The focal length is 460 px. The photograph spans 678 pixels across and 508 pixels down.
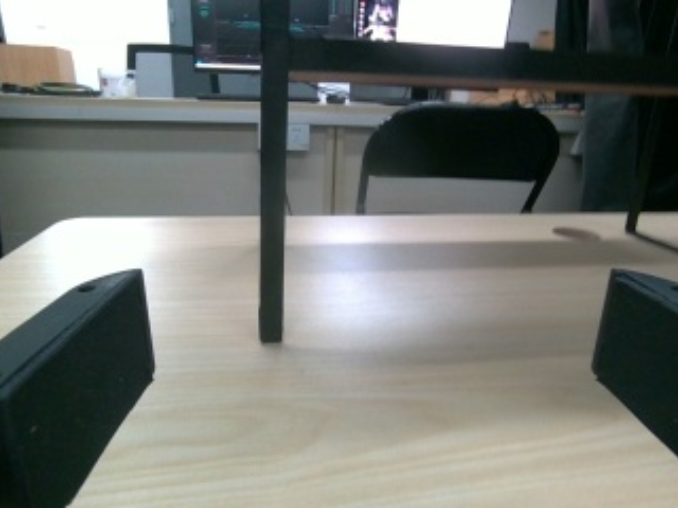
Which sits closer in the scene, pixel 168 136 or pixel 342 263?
pixel 342 263

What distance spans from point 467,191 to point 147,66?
1554mm

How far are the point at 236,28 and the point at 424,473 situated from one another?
179.2cm

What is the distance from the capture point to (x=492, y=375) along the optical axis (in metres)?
0.22

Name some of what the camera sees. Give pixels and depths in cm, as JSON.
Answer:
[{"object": "rack leg", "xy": [270, 212], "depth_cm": 20.1}]

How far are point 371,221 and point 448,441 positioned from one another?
349mm

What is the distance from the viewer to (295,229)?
0.46 meters

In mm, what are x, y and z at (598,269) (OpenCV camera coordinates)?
(212, 13, 382)

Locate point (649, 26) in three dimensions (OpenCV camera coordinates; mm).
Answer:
(845, -621, 1271)

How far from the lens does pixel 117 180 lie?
1.30 metres

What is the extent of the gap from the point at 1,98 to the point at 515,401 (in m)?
1.46

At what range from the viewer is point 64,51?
3237 millimetres

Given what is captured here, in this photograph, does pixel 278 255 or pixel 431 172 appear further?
pixel 431 172

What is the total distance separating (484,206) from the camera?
4.783 ft

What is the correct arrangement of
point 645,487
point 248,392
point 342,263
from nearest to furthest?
point 645,487 < point 248,392 < point 342,263

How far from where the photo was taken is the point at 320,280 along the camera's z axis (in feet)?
1.07

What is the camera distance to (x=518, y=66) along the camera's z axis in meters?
0.24

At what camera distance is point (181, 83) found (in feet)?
6.91
